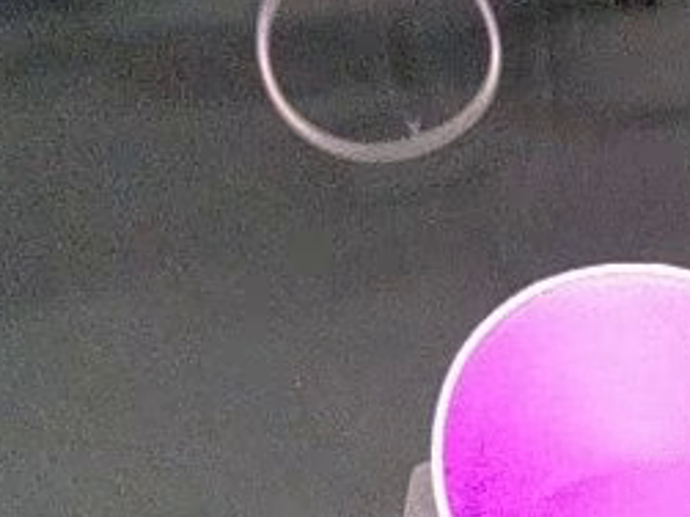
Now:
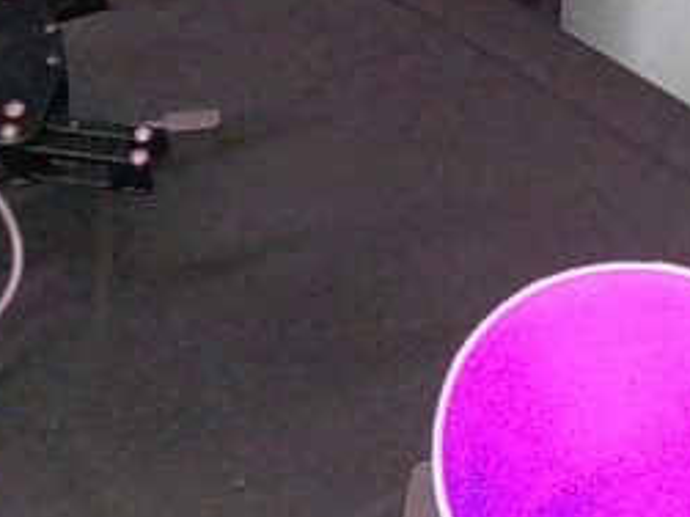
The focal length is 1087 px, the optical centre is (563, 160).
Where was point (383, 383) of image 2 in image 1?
out of view
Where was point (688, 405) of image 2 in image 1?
moved
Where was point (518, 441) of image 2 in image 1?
moved
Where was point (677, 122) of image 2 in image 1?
out of view
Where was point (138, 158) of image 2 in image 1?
out of view
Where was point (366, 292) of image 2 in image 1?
out of view
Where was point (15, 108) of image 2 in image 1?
out of view
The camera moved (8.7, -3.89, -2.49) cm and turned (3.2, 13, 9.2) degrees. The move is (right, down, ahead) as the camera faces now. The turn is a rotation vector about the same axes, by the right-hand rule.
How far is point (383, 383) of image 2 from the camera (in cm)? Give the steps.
In image 1: out of view, so can't triangulate
Depth ≈ 41.9 cm
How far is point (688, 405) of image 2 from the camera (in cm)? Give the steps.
In image 1: it moved, so can't triangulate
Depth ≈ 18.3 cm
